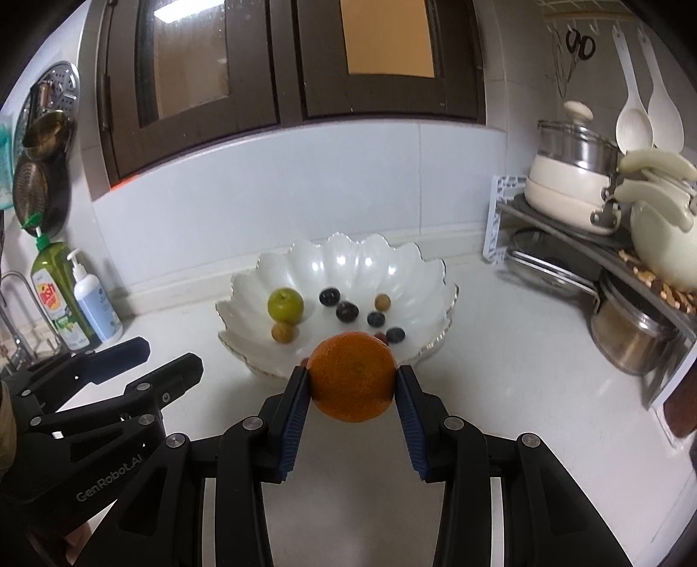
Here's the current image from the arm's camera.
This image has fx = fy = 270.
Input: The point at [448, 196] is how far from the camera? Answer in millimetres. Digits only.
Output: 435
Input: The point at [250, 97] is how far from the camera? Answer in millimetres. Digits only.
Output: 331
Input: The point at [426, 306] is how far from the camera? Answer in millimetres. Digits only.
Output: 320
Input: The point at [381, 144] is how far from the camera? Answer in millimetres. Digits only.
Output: 365
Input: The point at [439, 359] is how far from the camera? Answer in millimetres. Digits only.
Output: 296
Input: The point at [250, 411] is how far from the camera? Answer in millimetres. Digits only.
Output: 255
